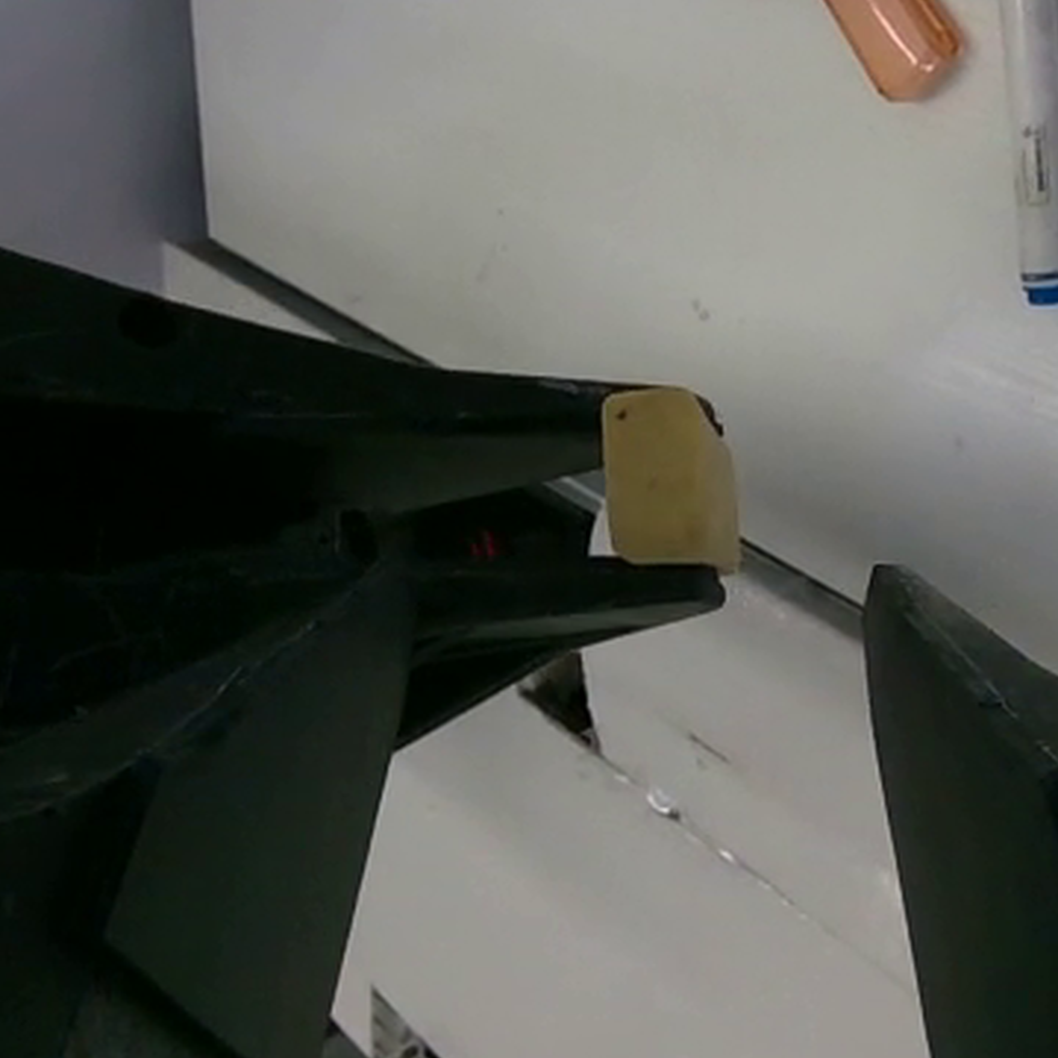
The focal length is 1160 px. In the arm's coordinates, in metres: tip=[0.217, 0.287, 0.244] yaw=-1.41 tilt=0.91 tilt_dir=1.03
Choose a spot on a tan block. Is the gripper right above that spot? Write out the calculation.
Tan block: pixel (671, 477)
Going straight down, the gripper lands at: (718, 552)
Error right in the picture ≈ -0.006 m
Error up in the picture ≈ 0.010 m
Picture right, in the arm's axes = (cos(yaw), sin(yaw)) = (cos(-1.41), sin(-1.41)) = (0.160, -0.987)
Picture up, in the arm's axes = (-sin(yaw), cos(yaw)) = (0.987, 0.160)
Move = error right × picture right + error up × picture up = -0.006 × (0.160, -0.987) + 0.010 × (0.987, 0.160) = (0.009, 0.008) m
Target = tip + move = (0.217, 0.287) + (0.009, 0.008) = (0.226, 0.295) m
Distance to move = √(0.009² + 0.008²) = 0.012 m
Lined up (within 0.02 m)? 0.012 < 0.02, so yes
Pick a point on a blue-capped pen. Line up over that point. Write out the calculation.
Blue-capped pen: pixel (1027, 24)
Going straight down, the gripper lands at: (718, 552)
Error right in the picture ≈ -0.068 m (as if seen from straight overhead; perspective puts the point's pixel right of the landing spot)
Error up in the picture ≈ 0.072 m
Picture right, in the arm's axes = (cos(yaw), sin(yaw)) = (cos(-1.41), sin(-1.41)) = (0.160, -0.987)
Picture up, in the arm's axes = (-sin(yaw), cos(yaw)) = (0.987, 0.160)
Move = error right × picture right + error up × picture up = -0.068 × (0.160, -0.987) + 0.072 × (0.987, 0.160) = (0.060, 0.079) m
Target = tip + move = (0.217, 0.287) + (0.060, 0.079) = (0.277, 0.366) m
Distance to move = √(0.060² + 0.079²) = 0.099 m
Already lined up (within 0.02 m)? 0.099 ≥ 0.02, so no
